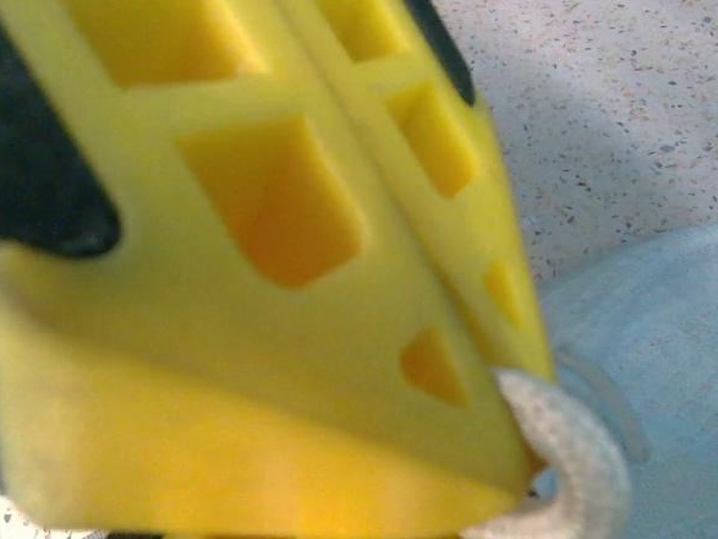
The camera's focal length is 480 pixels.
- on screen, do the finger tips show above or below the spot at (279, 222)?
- In the shot, the finger tips are below the spot at (279, 222).
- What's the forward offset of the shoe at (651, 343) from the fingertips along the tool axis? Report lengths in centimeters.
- 4.7 centimeters from the fingertips.
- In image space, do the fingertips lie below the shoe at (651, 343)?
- Yes.
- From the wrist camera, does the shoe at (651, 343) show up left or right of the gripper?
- I'd say right.
